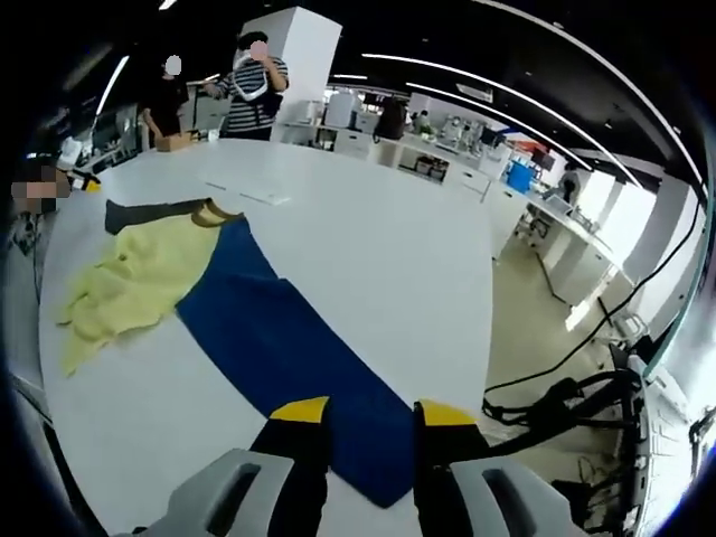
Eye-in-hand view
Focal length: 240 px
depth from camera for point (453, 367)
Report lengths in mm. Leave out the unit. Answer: 241
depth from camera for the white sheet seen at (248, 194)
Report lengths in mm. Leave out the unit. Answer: 460
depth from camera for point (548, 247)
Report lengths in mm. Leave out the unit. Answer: 2371
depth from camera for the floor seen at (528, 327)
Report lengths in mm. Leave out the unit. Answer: 1544
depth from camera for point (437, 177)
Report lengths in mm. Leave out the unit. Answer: 4195
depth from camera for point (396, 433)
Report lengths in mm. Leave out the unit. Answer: 175
